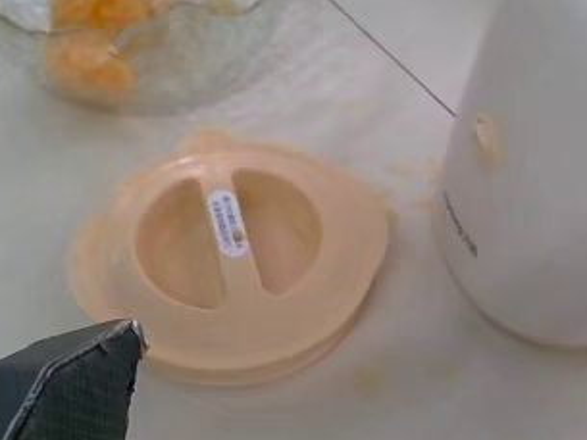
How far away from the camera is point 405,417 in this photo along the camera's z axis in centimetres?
30.5

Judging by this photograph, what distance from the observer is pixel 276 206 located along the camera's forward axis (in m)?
0.36

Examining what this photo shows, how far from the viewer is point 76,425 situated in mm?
78

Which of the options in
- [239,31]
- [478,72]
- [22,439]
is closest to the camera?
[22,439]

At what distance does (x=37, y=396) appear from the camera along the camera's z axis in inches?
2.82

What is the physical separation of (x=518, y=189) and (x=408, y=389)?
3.85 inches

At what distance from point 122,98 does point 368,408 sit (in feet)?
0.68

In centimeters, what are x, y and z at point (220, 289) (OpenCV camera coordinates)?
(-3.1, 3.0, 32.4)

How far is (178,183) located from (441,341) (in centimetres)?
13.4

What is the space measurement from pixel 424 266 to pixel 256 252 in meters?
0.08

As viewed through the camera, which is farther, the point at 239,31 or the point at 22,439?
the point at 239,31

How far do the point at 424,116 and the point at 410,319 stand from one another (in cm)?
13.9

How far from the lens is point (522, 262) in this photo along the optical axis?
0.938ft

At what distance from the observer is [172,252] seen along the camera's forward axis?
0.35 meters

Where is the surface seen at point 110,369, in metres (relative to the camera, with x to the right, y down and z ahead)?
(-0.022, 0.018, 0.092)

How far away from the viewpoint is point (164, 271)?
1.126 ft

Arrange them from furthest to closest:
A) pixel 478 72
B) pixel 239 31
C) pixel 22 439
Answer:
pixel 239 31
pixel 478 72
pixel 22 439

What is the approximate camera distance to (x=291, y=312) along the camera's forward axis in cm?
31.4

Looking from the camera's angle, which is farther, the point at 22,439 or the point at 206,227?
the point at 206,227

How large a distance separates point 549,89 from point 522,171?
0.106ft

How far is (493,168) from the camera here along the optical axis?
283mm

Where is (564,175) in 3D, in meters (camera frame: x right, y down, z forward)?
(0.093, -0.015, 0.256)

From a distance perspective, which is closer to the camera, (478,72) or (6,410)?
(6,410)
